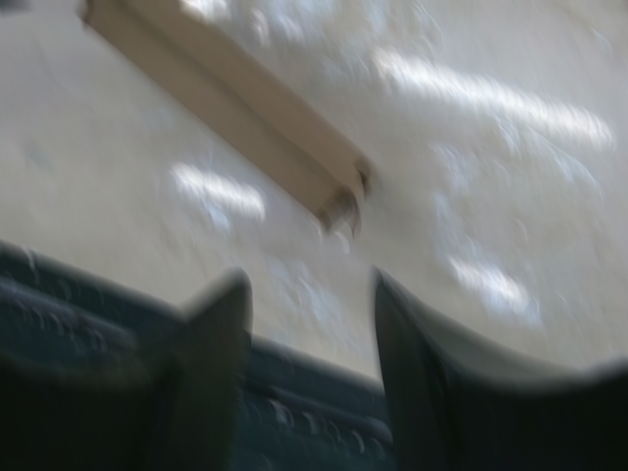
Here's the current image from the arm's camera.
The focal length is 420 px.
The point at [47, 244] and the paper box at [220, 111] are 20.2 cm apart.
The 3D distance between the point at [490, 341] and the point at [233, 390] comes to 19.0 cm.
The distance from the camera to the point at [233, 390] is 11.6 cm.
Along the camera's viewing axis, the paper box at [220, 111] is 16.5 cm out.
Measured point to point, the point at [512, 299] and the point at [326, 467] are 16.7 cm apart.
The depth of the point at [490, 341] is 25.4 cm.
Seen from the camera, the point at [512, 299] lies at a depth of 24.6 cm.
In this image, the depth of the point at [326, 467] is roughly 28.8 cm.
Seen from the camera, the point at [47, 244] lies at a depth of 29.0 cm.
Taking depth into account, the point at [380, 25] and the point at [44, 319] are 29.8 cm apart.
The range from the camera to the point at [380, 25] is 22.5 cm.
